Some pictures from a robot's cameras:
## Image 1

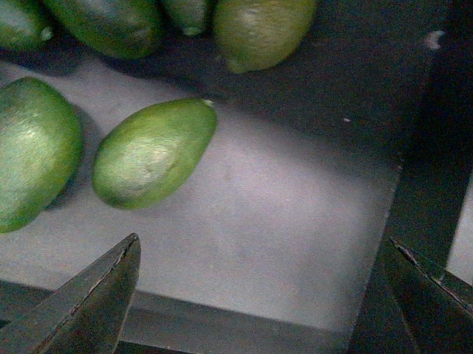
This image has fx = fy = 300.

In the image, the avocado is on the left.
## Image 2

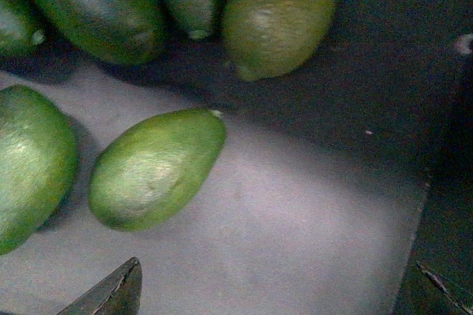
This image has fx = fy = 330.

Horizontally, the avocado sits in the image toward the left.
